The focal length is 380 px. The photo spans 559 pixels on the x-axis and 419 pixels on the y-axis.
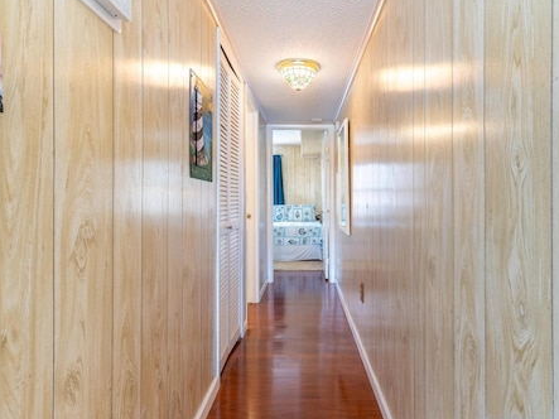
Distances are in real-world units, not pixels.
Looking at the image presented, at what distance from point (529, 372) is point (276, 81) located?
127 inches

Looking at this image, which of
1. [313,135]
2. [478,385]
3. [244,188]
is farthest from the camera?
[313,135]

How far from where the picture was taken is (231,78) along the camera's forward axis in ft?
9.55

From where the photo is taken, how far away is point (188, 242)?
181cm

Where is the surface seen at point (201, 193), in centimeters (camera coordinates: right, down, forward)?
(-43, -9, 206)

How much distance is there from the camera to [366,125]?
8.92 feet

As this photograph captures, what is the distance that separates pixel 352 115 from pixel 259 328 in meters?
2.15

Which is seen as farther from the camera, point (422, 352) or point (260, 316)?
point (260, 316)

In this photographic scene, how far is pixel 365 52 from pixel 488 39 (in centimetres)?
188

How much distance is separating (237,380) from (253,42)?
2343 millimetres

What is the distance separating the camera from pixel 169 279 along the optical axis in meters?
1.53

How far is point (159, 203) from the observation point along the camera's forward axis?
56.4 inches

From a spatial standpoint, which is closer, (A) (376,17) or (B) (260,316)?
(A) (376,17)

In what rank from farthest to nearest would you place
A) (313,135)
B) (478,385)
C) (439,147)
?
1. (313,135)
2. (439,147)
3. (478,385)

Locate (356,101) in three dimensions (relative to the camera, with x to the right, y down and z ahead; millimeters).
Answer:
(653, -913, 3216)

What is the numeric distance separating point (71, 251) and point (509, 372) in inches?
40.5

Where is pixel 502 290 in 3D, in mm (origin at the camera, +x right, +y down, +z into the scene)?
(510, 186, 859)

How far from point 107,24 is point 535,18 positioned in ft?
3.37

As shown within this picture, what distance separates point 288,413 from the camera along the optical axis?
2.10m

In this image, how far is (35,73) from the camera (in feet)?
2.51

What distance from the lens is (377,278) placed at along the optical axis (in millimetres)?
2296

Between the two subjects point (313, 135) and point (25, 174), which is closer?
point (25, 174)

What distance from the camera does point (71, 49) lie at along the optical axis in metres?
0.88
